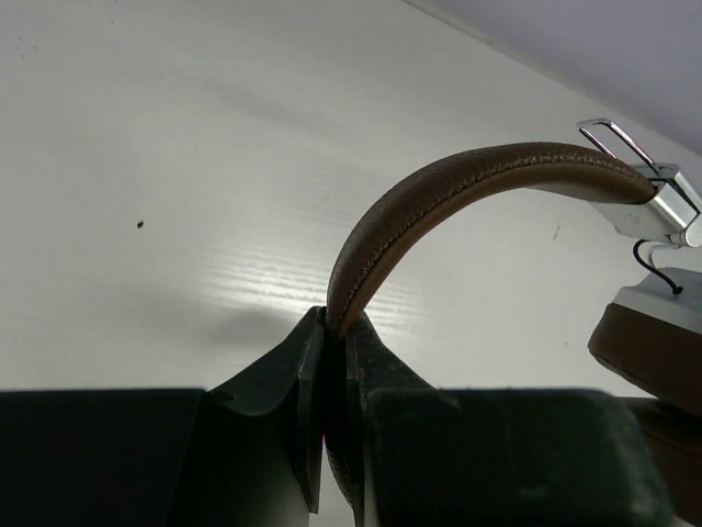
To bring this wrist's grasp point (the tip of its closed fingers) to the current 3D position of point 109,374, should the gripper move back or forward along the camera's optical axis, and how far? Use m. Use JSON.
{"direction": "forward", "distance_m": 0.091}

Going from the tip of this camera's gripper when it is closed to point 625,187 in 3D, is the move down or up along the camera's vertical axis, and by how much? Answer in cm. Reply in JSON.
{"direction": "up", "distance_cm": 4.0}

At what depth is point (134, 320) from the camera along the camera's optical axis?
25.1 cm

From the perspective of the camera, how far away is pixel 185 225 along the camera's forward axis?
0.275 m

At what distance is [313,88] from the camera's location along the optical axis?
0.340 m

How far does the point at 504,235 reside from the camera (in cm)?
39.7

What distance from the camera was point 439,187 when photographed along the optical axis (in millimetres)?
115

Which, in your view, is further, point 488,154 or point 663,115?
point 663,115

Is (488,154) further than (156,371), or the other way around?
(156,371)

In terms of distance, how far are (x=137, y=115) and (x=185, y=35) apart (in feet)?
0.244

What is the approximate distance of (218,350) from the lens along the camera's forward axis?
268 millimetres

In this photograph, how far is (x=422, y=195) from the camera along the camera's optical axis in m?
0.115

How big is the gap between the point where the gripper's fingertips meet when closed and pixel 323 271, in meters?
0.162

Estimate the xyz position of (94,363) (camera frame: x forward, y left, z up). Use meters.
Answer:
(0.238, 0.145, -0.053)

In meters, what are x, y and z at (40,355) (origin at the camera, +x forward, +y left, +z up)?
(0.228, 0.169, -0.046)

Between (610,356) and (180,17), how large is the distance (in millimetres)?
339

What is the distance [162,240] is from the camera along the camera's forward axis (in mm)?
267

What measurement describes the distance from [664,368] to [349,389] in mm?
125

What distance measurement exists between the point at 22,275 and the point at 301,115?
0.210 meters

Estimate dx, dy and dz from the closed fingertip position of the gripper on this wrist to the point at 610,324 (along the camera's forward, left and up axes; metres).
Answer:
(0.013, -0.103, -0.005)

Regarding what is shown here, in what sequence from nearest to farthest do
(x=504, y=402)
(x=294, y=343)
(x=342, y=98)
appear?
(x=504, y=402) → (x=294, y=343) → (x=342, y=98)

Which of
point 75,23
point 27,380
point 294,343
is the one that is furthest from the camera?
point 75,23

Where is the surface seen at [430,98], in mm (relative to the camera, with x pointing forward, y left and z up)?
(394, -70, 158)

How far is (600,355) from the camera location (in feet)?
0.539

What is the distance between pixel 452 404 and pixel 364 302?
8.5 centimetres

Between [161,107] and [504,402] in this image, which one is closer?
[504,402]

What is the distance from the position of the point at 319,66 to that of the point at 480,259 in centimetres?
21.2
